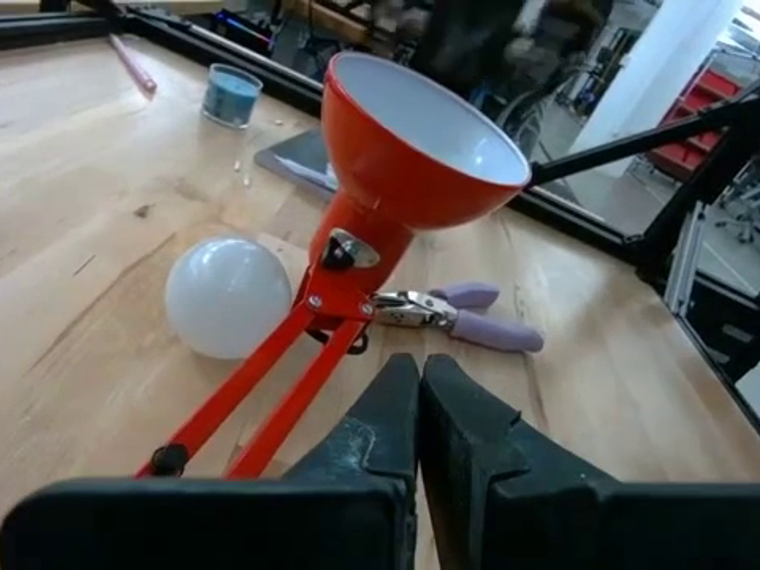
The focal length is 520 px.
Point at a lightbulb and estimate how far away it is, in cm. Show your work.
Location: (228, 282)
Edges: (182, 338), (268, 252)
Size in pixels = √((268 - 182)² + (338 - 252)²) = 122 px
True size ≈ 5.4 cm
Distance = focal length · true size / size in pixels = 520 · 5.4 / 122 = 23.0 cm
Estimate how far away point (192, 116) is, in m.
0.482
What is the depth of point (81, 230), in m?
0.286
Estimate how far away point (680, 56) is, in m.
3.275
